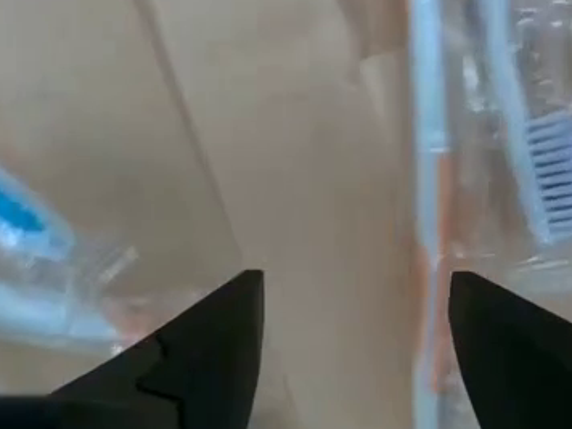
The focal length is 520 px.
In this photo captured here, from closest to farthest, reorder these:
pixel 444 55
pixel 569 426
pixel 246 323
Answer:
pixel 569 426
pixel 246 323
pixel 444 55

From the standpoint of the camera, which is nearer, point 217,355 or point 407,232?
point 217,355

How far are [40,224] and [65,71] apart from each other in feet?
0.124

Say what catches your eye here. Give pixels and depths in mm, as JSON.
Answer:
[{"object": "orange-handled brush", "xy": [426, 153], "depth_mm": 129}]

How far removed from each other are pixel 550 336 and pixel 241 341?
0.047m

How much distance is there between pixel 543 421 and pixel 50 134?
0.121 metres

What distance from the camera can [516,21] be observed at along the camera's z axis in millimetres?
123

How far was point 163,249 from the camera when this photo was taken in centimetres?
13.4

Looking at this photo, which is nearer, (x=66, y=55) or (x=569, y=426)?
(x=569, y=426)

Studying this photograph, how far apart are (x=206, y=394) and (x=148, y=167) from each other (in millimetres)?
76

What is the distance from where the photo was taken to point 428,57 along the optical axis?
0.125 meters

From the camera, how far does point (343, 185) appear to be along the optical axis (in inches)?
5.14

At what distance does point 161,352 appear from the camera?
0.229 ft

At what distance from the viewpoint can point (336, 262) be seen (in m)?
0.134

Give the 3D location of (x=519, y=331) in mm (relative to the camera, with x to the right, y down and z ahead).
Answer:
(35, 17, 76)

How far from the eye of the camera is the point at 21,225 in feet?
0.420

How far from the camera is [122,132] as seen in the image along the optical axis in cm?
13.0

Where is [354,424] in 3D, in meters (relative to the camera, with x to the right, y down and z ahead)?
(0.018, 0.056, 0.140)
